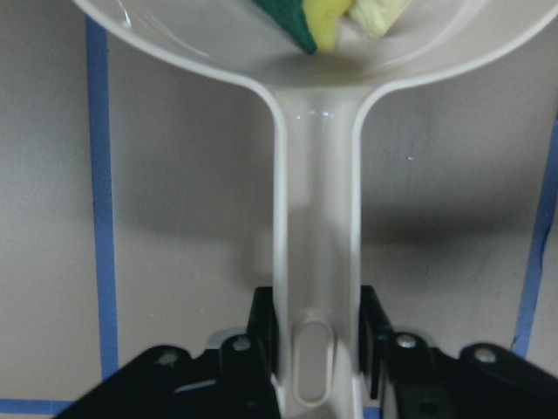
Operator: Compared to the spot at (x=352, y=92), how much farther from the lens is the spot at (x=196, y=238)? [meters]
Robot: approximately 0.070 meters
Operator: Based on this photo, what's the distance between the spot at (x=196, y=238) and the spot at (x=216, y=183)? [meters]
Robot: approximately 0.032 meters
Operator: More than 0.097 meters between the camera and the spot at (x=216, y=183)?
Robot: yes
Operator: Let me know the depth of the spot at (x=115, y=114). [meters]
Robot: approximately 0.203 meters
Operator: What's the distance between the spot at (x=530, y=249) and the spot at (x=115, y=114)? [meters]
Robot: approximately 0.233 meters
